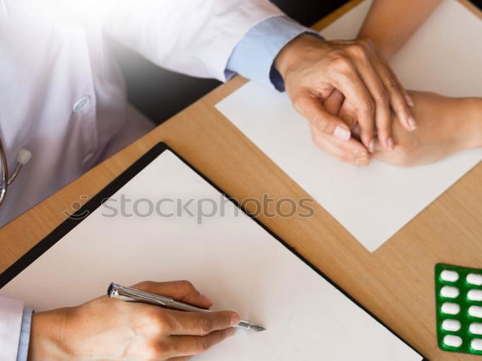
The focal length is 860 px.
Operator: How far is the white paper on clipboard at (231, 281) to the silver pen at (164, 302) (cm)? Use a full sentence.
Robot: A straight line from the white paper on clipboard at (231, 281) to the silver pen at (164, 302) would be 7.5cm long.
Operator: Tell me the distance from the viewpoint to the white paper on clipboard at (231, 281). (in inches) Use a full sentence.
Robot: Looking through the camera, the white paper on clipboard at (231, 281) is about 28.9in away.
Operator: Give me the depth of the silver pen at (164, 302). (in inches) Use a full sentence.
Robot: The silver pen at (164, 302) sits 27.0in from the camera.
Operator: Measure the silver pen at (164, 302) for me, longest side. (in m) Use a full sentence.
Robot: The real-world length of the silver pen at (164, 302) comes to approximately 0.125m.
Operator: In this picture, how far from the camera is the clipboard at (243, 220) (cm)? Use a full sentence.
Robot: In camera coordinates, the clipboard at (243, 220) has a depth of 75.9cm.
